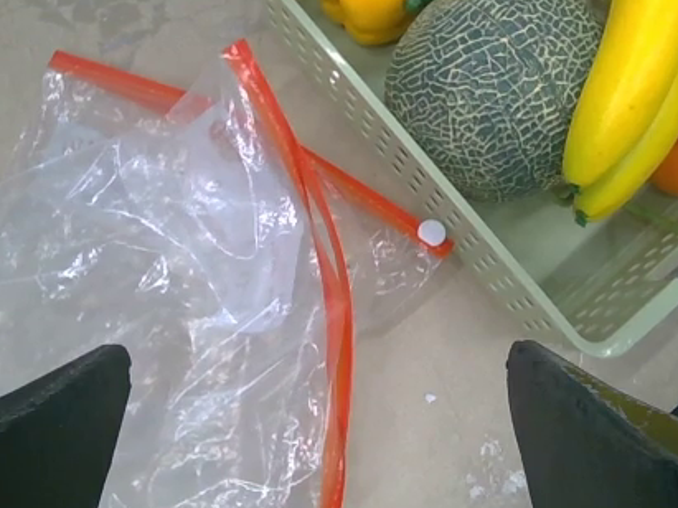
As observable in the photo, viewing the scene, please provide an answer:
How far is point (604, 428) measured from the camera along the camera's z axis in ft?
0.31

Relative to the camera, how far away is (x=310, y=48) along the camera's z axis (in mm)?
361

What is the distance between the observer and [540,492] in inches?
4.95

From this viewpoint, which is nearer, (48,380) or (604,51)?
(48,380)

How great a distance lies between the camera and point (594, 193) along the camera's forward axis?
305 mm

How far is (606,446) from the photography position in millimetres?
93

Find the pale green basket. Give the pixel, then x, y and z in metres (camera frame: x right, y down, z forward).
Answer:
(607,317), at (0.142, 0.034, 0.336)

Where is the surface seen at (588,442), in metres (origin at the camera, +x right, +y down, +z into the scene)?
(0.039, 0.030, 0.101)

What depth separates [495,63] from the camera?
289 mm

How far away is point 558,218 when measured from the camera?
1.316 feet

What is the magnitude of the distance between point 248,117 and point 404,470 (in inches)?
8.53

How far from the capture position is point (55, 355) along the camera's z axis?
14.50 inches

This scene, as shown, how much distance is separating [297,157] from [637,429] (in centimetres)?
24.2

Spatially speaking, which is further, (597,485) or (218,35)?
(218,35)

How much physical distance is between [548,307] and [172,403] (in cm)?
20.0

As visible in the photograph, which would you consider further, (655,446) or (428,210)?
(428,210)

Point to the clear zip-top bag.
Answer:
(113, 277)

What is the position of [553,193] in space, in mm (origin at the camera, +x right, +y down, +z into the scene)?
(131, -37, 388)

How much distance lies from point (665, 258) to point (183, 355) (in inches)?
10.78
